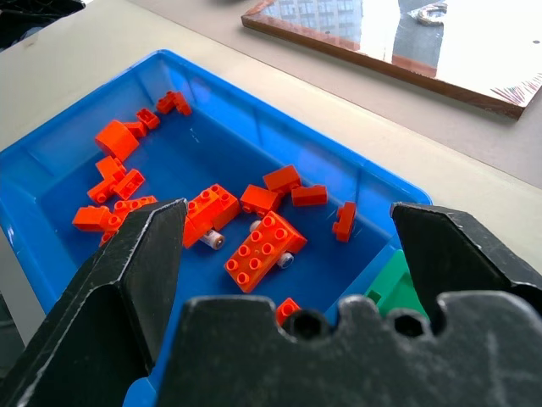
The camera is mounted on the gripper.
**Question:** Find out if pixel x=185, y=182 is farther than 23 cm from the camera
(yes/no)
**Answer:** yes

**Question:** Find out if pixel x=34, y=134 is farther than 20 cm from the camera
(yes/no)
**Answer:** yes

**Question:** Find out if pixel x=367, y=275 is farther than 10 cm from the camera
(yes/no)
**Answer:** yes

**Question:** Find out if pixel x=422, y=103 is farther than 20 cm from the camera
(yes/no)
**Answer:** yes

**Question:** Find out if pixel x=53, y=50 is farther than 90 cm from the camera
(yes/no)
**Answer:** no

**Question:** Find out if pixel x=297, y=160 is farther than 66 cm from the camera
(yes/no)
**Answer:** no

